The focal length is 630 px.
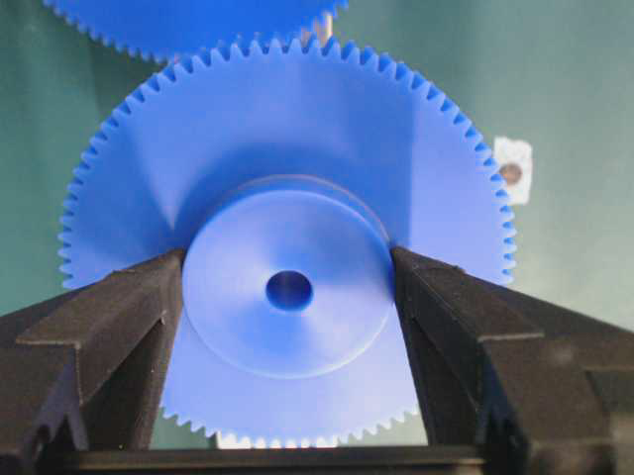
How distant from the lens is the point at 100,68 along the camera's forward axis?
0.924ft

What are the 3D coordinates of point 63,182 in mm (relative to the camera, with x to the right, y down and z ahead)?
(-116, -24, 302)

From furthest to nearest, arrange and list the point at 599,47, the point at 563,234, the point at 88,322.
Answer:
the point at 563,234 > the point at 599,47 > the point at 88,322

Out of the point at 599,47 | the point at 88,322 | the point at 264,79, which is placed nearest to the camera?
the point at 88,322

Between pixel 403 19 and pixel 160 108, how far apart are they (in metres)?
0.154

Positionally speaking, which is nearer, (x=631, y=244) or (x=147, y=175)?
(x=147, y=175)

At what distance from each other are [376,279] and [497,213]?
0.129ft

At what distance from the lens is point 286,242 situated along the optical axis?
14.8cm

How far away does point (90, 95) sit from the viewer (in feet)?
0.939

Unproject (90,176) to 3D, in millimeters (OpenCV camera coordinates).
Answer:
(-54, -14, 158)

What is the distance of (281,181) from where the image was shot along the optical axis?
0.151m

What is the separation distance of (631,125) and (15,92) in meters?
0.281

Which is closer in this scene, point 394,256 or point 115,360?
point 115,360

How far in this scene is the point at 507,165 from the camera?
29.4 centimetres

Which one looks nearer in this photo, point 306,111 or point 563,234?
point 306,111

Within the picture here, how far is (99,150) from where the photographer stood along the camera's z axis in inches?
6.12

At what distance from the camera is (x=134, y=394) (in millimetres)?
130

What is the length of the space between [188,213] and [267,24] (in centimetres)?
9.8

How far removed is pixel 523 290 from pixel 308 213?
20.8cm

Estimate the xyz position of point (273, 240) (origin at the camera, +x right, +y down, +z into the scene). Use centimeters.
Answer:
(-0.7, 0.2, 14.7)

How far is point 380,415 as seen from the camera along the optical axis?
0.581 ft

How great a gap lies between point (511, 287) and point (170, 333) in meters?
0.217

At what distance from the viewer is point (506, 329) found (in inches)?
4.01
